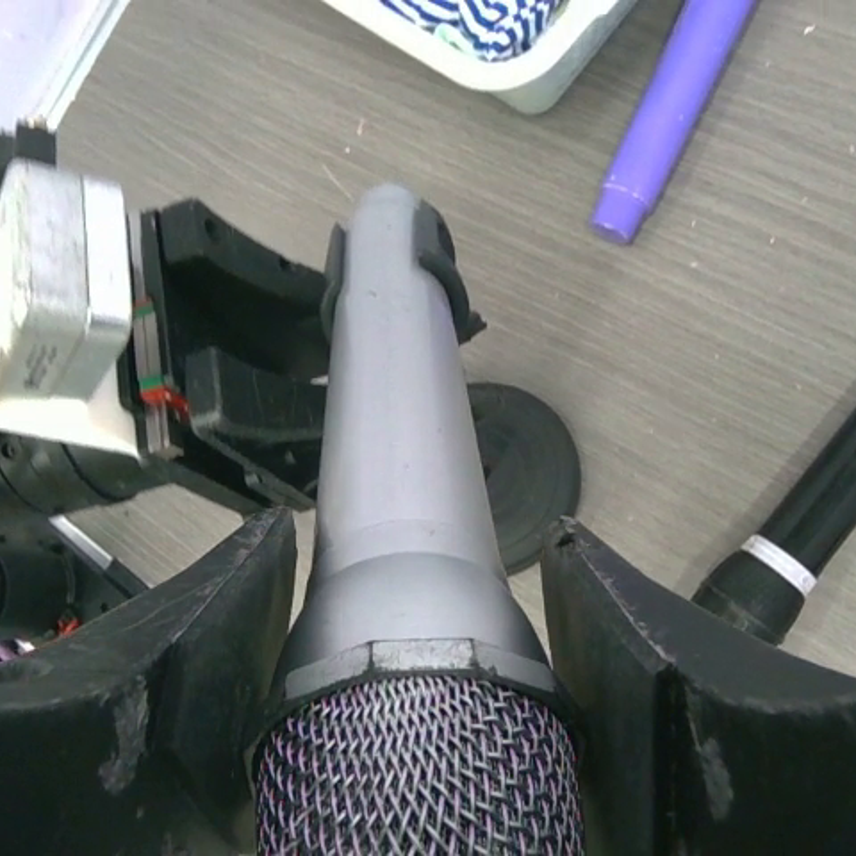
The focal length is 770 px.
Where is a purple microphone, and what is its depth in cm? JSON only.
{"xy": [650, 134], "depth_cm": 41.6}
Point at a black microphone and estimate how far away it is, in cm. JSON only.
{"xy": [412, 748], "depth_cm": 8.5}
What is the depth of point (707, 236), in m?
0.428
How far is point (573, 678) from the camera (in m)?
0.120
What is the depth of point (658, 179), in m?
0.419
